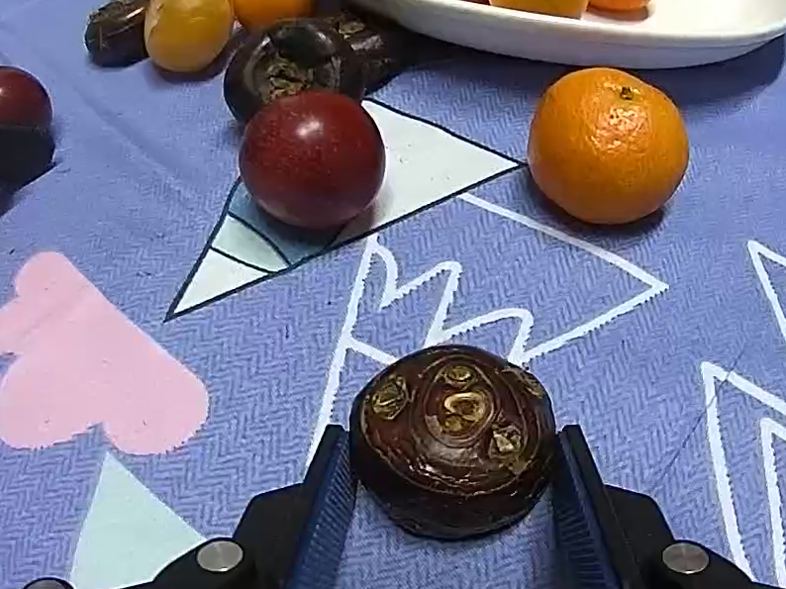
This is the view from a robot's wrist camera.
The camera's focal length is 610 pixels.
Is the bright orange at <608, 139> narrow enough for fingers limited to a 0.062 metres opening? Reply YES or NO.
YES
Picture the camera frozen in place: which way must the bright orange at <608, 139> move to reach the horizontal centre of the image?
left
